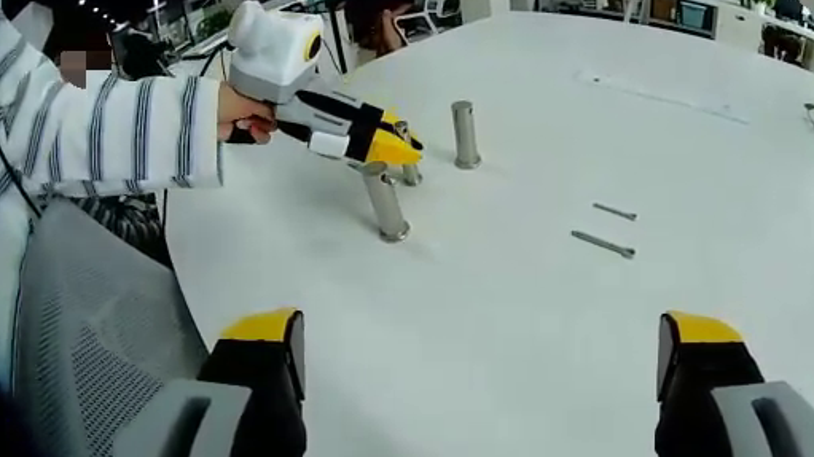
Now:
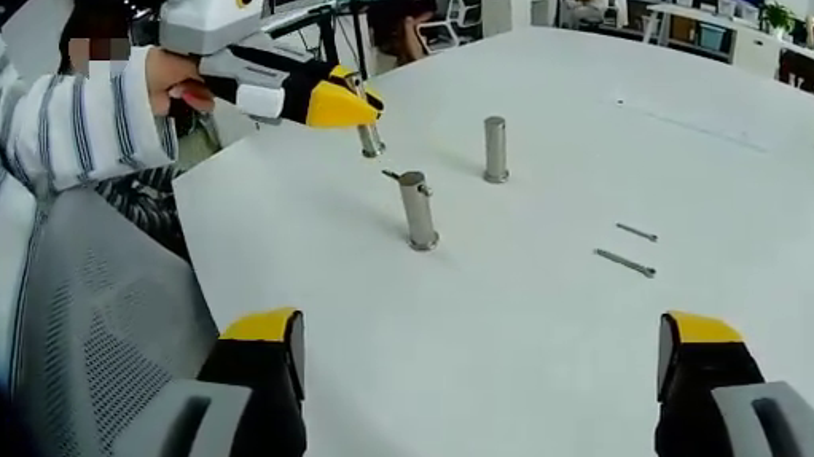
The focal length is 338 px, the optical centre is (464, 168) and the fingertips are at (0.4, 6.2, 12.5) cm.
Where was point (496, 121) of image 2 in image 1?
[463, 106]
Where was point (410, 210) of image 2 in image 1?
[376, 201]
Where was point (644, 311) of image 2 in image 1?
[625, 292]
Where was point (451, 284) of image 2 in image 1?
[427, 275]
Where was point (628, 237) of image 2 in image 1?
[606, 217]
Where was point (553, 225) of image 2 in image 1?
[527, 209]
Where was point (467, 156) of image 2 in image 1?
[437, 143]
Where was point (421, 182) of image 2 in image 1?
[384, 171]
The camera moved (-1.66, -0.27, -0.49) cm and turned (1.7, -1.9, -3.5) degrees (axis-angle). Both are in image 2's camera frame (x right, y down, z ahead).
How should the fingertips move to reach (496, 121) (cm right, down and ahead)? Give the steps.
Same point in image 1: (463, 106)
Lens distortion: small
Corrected for the turn = (463, 106) rotated by (-1.7, 1.9, 3.5) degrees = (478, 117)
Disparity in x = 478 − 496 = -18 px
Pixels from centre = 478 − 464 = 14 px
Depth = (focal length × move right − pixels from centre × move ahead) / disparity = (338 × (-1.66) − 14 × (-0.49)) / (-18) = (-561.08 − (-6.86)) / (-18) = -554.22 / (-18) = 30.8 cm
Right of the camera = (x − centre x) × depth / focal length = (496 − 464) × 30.8 / 338 = 2.9 cm
Down from the camera = (y − centre y) × depth / focal length = (121 − 168) × 30.8 / 338 = -4.3 cm
From the fingertips = (right, down, depth) − fingertips = (2.9, -4.3, 30.8) − (0.4, 6.2, 12.5) = (2.5, -10.5, 18.3) cm
If I closed now, would that point be between the fingertips? no
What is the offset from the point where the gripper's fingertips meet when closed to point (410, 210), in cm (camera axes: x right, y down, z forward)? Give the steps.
Same point in image 1: (376, 201)
Lens distortion: small
Corrected for the turn = (376, 201) rotated by (-1.7, 1.9, 3.5) degrees = (385, 206)
Disparity in x = 385 − 410 = -25 px
Pixels from centre = 385 − 464 = -79 px
Depth = (focal length × move right − pixels from centre × move ahead) / disparity = (338 × (-1.66) − (-79) × (-0.49)) / (-25) = (-561.08 − 38.71) / (-25) = -599.79 / (-25) = 24.0 cm
Right of the camera = (x − centre x) × depth / focal length = (410 − 464) × 24.0 / 338 = -3.8 cm
Down from the camera = (y − centre y) × depth / focal length = (210 − 168) × 24.0 / 338 = 3.0 cm
From the fingertips = (right, down, depth) − fingertips = (-3.8, 3.0, 24.0) − (0.4, 6.2, 12.5) = (-4.2, -3.2, 11.5) cm
If I closed now, would that point be between the fingertips? no
